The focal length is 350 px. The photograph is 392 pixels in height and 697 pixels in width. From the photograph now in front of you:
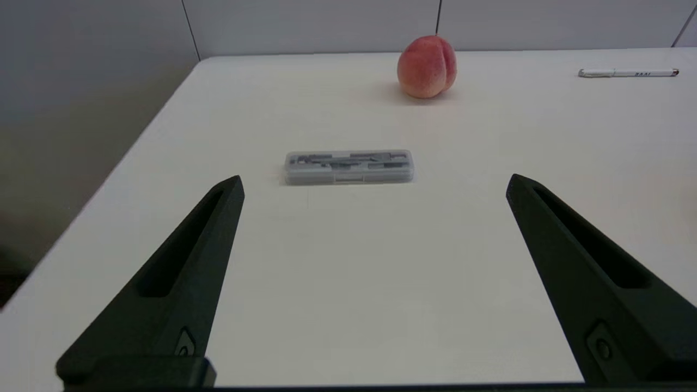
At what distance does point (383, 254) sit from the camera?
0.913 feet

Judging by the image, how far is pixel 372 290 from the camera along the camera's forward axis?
0.254 metres

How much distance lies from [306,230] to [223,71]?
378 millimetres

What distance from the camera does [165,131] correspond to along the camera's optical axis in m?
0.421

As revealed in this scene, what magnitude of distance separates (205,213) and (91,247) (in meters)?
0.262

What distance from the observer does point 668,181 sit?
33.7 centimetres

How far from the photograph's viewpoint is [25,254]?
94.9cm

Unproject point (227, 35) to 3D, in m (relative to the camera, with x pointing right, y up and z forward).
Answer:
(-0.209, 0.273, 0.577)

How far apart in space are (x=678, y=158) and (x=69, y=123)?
3.129ft

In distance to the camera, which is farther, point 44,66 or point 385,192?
point 44,66

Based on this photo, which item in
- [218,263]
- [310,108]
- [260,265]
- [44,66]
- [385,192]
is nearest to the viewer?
[218,263]

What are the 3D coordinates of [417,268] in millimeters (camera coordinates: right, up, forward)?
(49, -52, 268)

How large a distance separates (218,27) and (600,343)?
645 millimetres

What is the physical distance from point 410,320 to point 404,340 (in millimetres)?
15

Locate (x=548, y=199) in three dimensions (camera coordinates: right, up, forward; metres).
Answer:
(0.059, 0.000, 0.106)

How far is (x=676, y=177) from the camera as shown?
34.1 cm

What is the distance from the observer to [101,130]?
68.8cm

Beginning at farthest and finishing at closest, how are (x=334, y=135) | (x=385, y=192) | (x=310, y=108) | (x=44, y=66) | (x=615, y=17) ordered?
(x=44, y=66) > (x=615, y=17) > (x=310, y=108) > (x=334, y=135) > (x=385, y=192)

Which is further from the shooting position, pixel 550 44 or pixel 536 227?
pixel 550 44

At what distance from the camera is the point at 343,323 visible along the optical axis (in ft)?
0.774

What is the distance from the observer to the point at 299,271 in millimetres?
268

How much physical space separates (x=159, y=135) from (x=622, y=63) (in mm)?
677

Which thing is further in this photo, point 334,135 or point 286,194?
point 334,135
